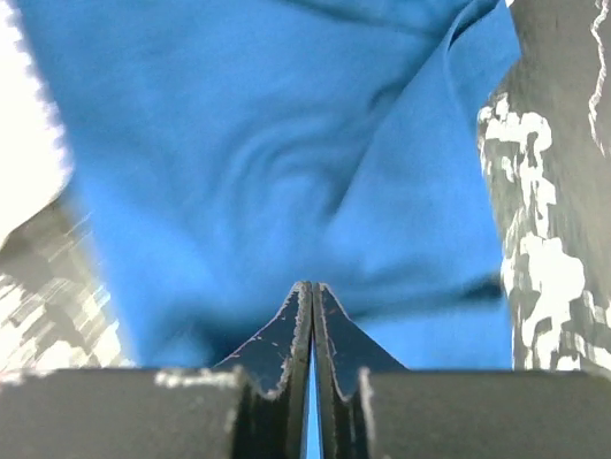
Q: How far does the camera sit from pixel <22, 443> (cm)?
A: 3.1 centimeters.
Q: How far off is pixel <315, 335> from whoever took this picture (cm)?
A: 10.0 centimeters.
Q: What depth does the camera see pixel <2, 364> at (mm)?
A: 313 millimeters.
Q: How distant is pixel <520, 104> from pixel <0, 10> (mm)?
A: 265 millimeters.
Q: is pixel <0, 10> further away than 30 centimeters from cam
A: No.
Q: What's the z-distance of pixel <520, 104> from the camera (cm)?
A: 22.2 centimeters.
